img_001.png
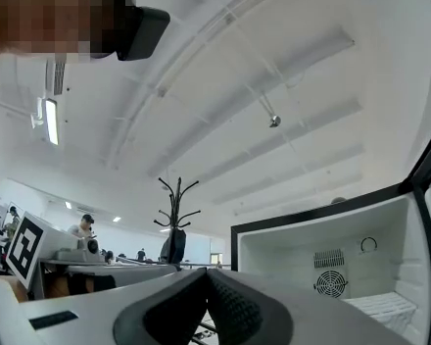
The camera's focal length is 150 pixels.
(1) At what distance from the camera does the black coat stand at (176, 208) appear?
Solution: Depth: 1.28 m.
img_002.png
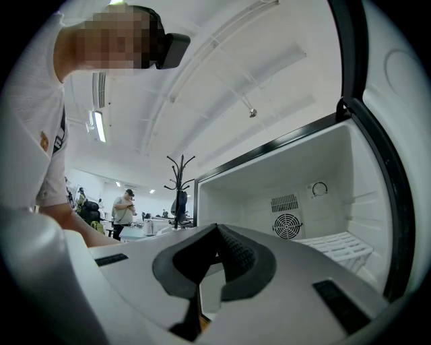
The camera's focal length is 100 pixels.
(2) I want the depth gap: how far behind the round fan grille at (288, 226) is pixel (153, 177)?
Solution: Pixel (153, 177) sits 4.88 m further back.
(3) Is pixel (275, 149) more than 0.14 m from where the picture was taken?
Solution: yes
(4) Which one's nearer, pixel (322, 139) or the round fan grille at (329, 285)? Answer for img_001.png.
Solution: Looks like the round fan grille at (329, 285).
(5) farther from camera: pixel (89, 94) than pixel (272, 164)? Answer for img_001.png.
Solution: no
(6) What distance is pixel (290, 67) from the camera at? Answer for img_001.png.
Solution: Close to 2.30 m.
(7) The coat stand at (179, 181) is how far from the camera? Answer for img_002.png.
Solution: Looks like 1.23 m.
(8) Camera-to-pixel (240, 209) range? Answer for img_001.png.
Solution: Depth: 6.31 m.
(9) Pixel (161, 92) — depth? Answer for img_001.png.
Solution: Close to 2.61 m.
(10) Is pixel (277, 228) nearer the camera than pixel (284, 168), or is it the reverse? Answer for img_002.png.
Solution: It looks like pixel (284, 168) is nearer.
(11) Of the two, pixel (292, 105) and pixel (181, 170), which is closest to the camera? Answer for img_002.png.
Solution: Pixel (181, 170) is the nearer one.
